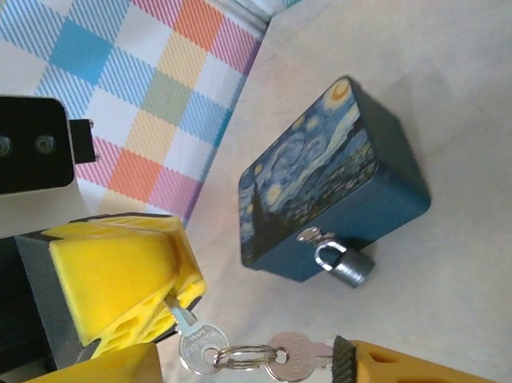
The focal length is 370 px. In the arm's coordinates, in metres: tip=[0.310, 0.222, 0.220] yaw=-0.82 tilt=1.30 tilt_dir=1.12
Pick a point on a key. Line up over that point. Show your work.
Key: at (192, 343)
Where the gripper would land: (297, 373)
Offset right in the image ~ -0.026 m
Offset up in the image ~ 0.012 m
Image right, in the arm's axes = (cos(yaw), sin(yaw)) = (cos(-0.82), sin(-0.82)) = (0.682, -0.731)
Image up, in the arm's axes = (-sin(yaw), cos(yaw)) = (0.731, 0.682)
Move = offset right * image right + offset up * image up = -0.026 * (0.682, -0.731) + 0.012 * (0.731, 0.682) = (-0.009, 0.027) m
Target = tip + move = (0.310, 0.222) + (-0.009, 0.027) = (0.301, 0.249) m
Length of the move = sqrt((-0.009)**2 + 0.027**2) = 0.028 m
Already lined up (within 0.02 m)? 0.028 >= 0.02, so no
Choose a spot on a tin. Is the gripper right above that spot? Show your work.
Tin: at (320, 178)
Where the gripper would land: (297, 373)
Offset right in the image ~ -0.061 m, ignoring height (the point only appears right of the landing spot because of the viewpoint)
Offset up in the image ~ 0.192 m
Image right, in the arm's axes = (cos(yaw), sin(yaw)) = (cos(-0.82), sin(-0.82)) = (0.682, -0.731)
Image up, in the arm's axes = (-sin(yaw), cos(yaw)) = (0.731, 0.682)
Move = offset right * image right + offset up * image up = -0.061 * (0.682, -0.731) + 0.192 * (0.731, 0.682) = (0.099, 0.176) m
Target = tip + move = (0.310, 0.222) + (0.099, 0.176) = (0.409, 0.398) m
Length of the move = sqrt(0.099**2 + 0.176**2) = 0.202 m
Lined up (within 0.02 m)? 0.202 >= 0.02, so no
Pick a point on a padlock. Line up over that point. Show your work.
Padlock: at (347, 265)
Where the gripper would land: (297, 373)
Offset right in the image ~ -0.088 m, ignoring height (the point only appears right of the landing spot because of the viewpoint)
Offset up in the image ~ 0.138 m
Image right, in the arm's axes = (cos(yaw), sin(yaw)) = (cos(-0.82), sin(-0.82)) = (0.682, -0.731)
Image up, in the arm's axes = (-sin(yaw), cos(yaw)) = (0.731, 0.682)
Move = offset right * image right + offset up * image up = -0.088 * (0.682, -0.731) + 0.138 * (0.731, 0.682) = (0.041, 0.158) m
Target = tip + move = (0.310, 0.222) + (0.041, 0.158) = (0.351, 0.380) m
Length of the move = sqrt(0.041**2 + 0.158**2) = 0.163 m
Already lined up (within 0.02 m)? 0.163 >= 0.02, so no
